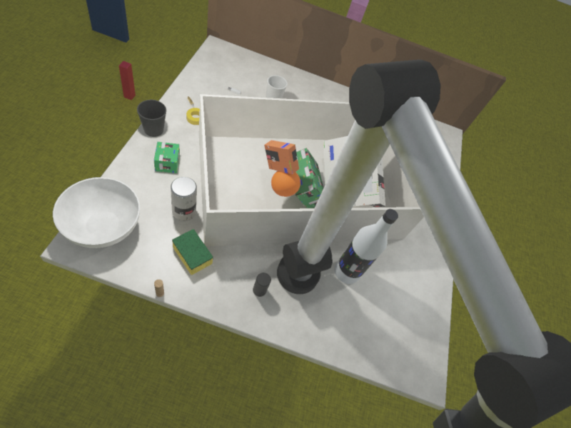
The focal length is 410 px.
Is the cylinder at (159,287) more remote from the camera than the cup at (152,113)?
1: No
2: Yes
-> 1: No
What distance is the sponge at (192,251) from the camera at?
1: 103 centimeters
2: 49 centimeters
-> 1: 103 centimeters
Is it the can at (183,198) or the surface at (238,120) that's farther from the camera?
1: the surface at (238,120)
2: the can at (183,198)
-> 1: the surface at (238,120)
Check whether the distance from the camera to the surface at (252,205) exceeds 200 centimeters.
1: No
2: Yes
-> 1: No
